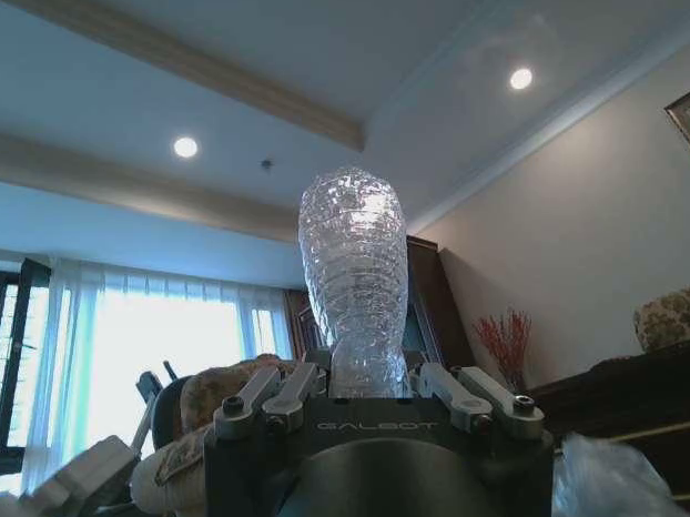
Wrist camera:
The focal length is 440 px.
Prompt: i need the depth for the surface at (14, 347)
[m] Roughly is fine. Number only.
Response: 3.0

Prompt: Give me the depth of the surface at (581, 249). [m] Roughly is fine. Number only.
Response: 2.9

Prompt: Next: the surface at (11, 170) or the surface at (482, 191), which is closer to the camera?
Response: surface at (11, 170)

Prompt: Depth estimate for the surface at (444, 279), please. [m] Roughly is fine. Number only.
Response: 3.7

Prompt: What's the camera depth reading for the surface at (102, 152) in m? Roughly is fine. Number only.
Response: 2.8

